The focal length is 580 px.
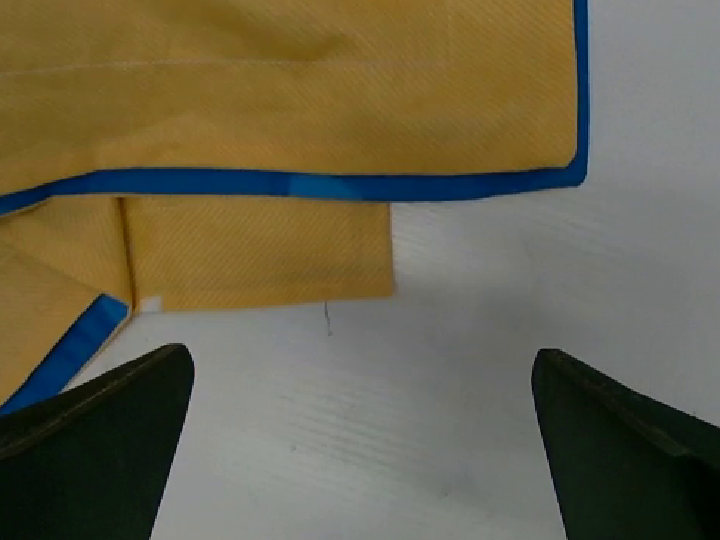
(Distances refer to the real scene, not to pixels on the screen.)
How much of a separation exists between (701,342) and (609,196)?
68 millimetres

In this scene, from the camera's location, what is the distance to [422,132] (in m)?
0.229

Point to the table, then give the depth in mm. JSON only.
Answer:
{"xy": [404, 447], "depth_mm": 242}

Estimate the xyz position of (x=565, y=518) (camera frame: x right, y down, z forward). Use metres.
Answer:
(0.044, 0.054, 0.120)

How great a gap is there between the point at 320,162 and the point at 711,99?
0.152m

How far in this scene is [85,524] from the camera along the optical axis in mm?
99

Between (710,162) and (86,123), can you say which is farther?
(86,123)

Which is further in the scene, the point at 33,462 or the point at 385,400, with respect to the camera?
the point at 385,400

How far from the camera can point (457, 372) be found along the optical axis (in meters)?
0.236

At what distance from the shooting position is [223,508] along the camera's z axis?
261 millimetres

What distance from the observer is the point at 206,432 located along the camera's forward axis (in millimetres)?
260

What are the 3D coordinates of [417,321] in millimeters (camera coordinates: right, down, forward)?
(24, 22, 239)

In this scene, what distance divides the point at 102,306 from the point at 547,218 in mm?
198

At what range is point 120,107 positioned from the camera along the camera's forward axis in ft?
0.808

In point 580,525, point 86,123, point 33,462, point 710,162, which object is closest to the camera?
point 33,462

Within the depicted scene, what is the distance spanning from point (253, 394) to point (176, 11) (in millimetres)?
161

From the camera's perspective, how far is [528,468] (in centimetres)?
23.3

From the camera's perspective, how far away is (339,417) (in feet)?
0.812
